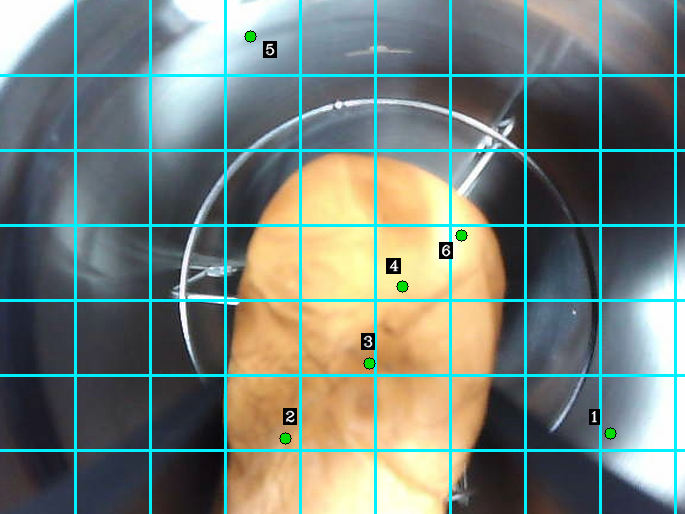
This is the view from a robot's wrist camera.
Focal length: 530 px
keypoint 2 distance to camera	9 cm
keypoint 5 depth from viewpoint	14 cm
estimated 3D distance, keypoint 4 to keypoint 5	8 cm
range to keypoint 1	15 cm
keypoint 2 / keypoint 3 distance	2 cm
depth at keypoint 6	10 cm
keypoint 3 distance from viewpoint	9 cm
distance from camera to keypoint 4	9 cm
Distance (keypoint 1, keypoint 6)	10 cm
